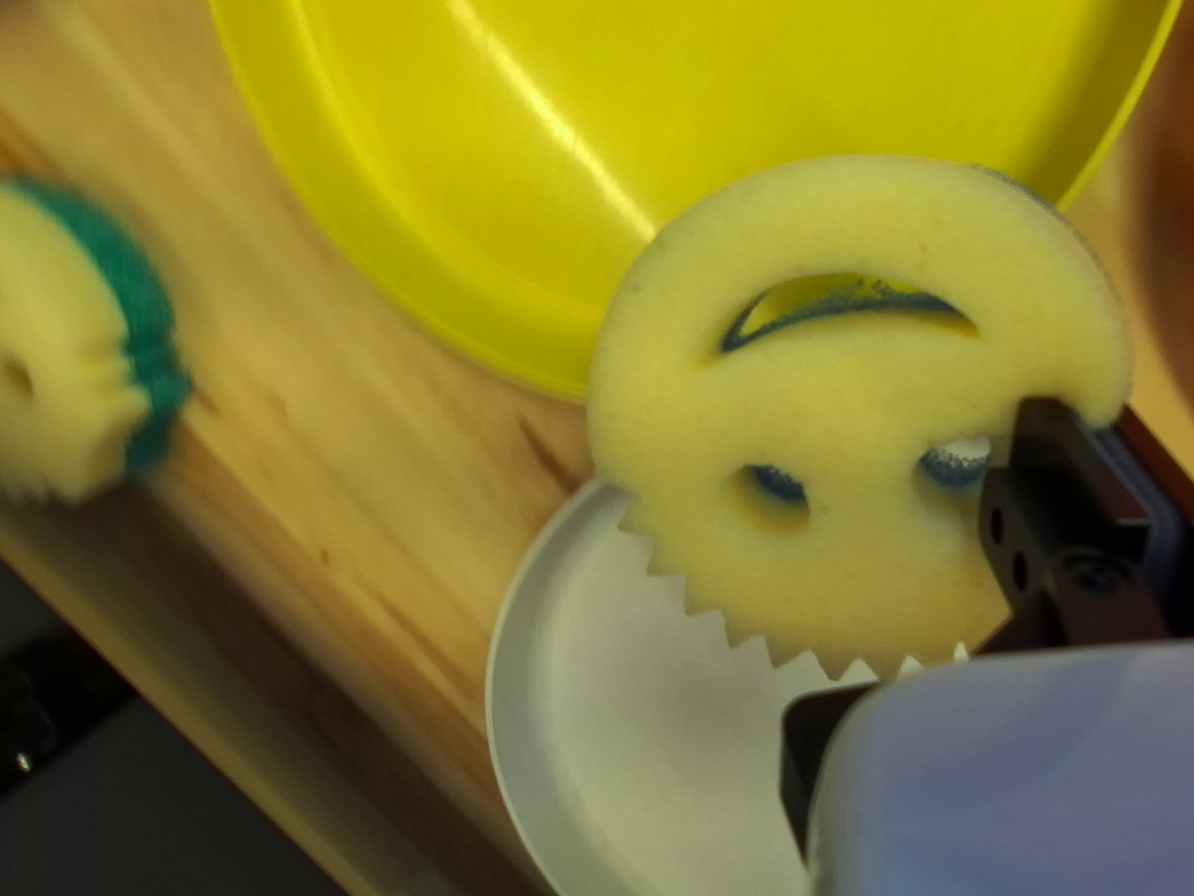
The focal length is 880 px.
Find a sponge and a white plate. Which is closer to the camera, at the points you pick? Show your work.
Sponge: pixel (869, 297), depth ≈ 15.4 cm
White plate: pixel (631, 710), depth ≈ 32.2 cm
Comparison: 15.4 < 32.2
Answer: sponge
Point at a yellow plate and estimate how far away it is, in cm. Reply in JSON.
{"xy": [498, 132], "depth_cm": 25.6}
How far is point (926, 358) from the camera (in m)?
0.148
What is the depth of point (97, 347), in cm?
27.8
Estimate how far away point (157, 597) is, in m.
0.353
